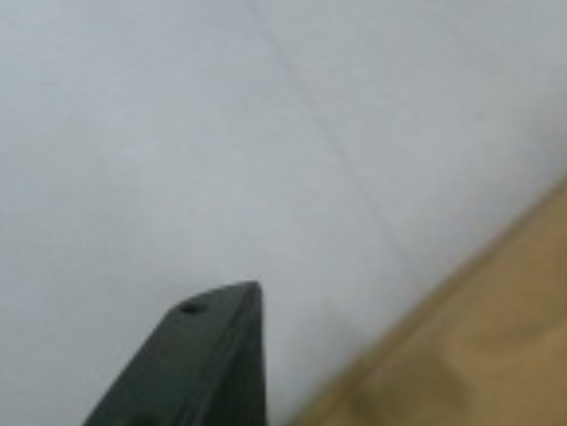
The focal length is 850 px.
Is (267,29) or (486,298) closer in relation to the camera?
(486,298)

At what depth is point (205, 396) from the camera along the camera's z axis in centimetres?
7.3

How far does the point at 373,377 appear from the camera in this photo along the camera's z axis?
0.09 m

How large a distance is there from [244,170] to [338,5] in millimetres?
30

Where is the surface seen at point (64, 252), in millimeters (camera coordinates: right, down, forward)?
(-30, 6, 123)

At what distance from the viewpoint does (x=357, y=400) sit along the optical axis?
90mm

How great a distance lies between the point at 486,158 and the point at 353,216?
0.02 metres

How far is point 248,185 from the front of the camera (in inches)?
4.87

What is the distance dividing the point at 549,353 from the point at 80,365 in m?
0.06

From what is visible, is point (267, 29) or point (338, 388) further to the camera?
point (267, 29)

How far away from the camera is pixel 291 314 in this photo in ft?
0.38

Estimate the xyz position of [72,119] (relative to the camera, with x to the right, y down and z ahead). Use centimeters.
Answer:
(-3.0, -1.3, 13.1)

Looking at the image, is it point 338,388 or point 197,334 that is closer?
point 197,334

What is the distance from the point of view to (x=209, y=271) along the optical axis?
120mm

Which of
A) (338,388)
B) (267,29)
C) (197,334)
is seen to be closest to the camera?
(197,334)

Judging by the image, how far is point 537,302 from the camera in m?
0.09

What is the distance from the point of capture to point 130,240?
0.12 meters

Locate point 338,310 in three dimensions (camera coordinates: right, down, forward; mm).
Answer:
(8, 13, 116)

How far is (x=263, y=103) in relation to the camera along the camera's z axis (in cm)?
12.8

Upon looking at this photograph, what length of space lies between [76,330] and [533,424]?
64 millimetres

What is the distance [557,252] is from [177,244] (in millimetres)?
54

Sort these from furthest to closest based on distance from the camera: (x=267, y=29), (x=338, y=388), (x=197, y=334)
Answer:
(x=267, y=29) → (x=338, y=388) → (x=197, y=334)

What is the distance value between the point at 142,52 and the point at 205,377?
0.229 ft
